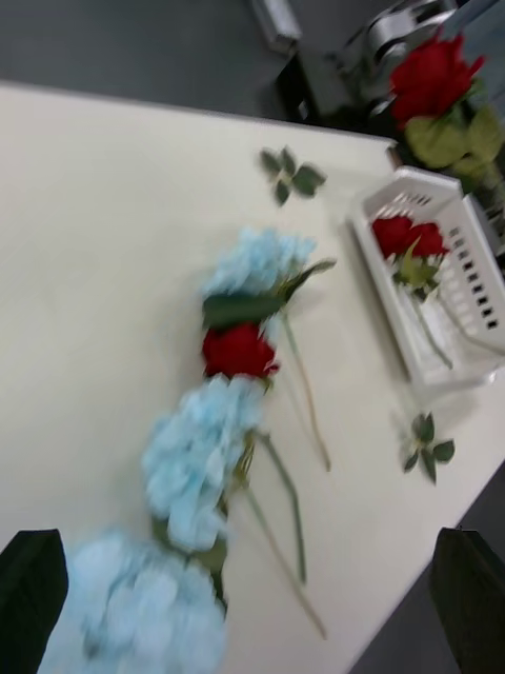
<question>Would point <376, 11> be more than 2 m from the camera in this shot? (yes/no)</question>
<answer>yes</answer>
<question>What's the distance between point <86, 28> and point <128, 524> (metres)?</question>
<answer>1.82 m</answer>
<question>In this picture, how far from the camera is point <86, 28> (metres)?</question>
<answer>1.52 m</answer>
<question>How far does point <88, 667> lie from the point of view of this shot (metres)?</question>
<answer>0.24 m</answer>
